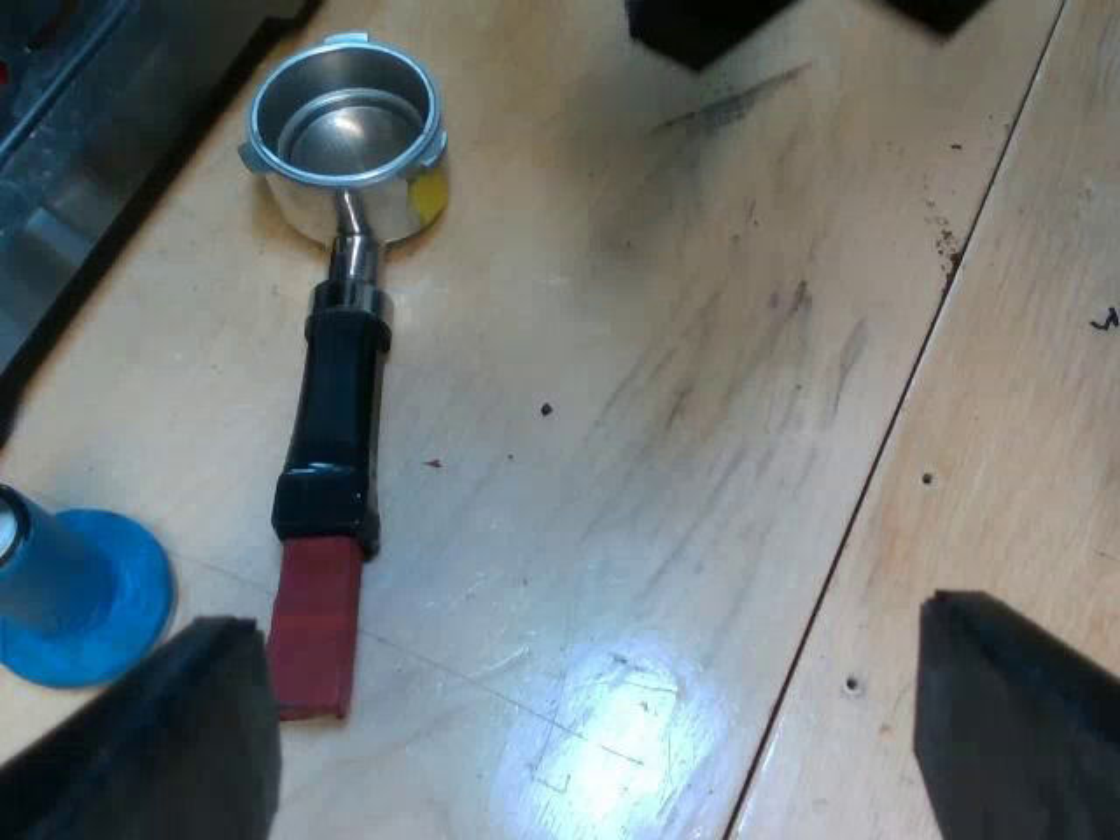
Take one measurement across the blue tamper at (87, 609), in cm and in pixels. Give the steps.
True size ~ 5.0 cm
Edge pixels: (87, 510), (87, 686)
Apparent size = 686 - 510 = 176 px
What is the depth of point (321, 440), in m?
0.302
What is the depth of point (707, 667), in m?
0.310
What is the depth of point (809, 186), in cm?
37.6
